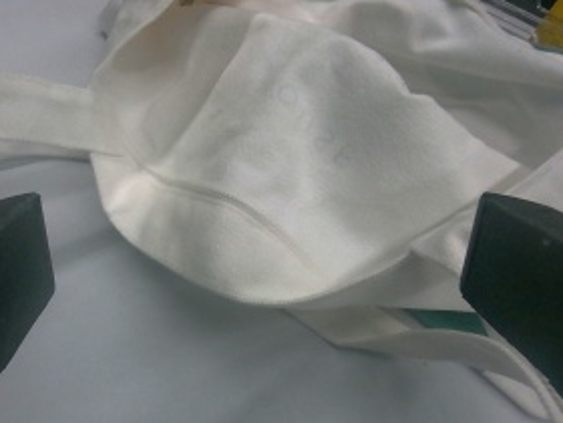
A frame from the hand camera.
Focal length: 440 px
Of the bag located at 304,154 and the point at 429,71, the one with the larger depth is the point at 429,71.
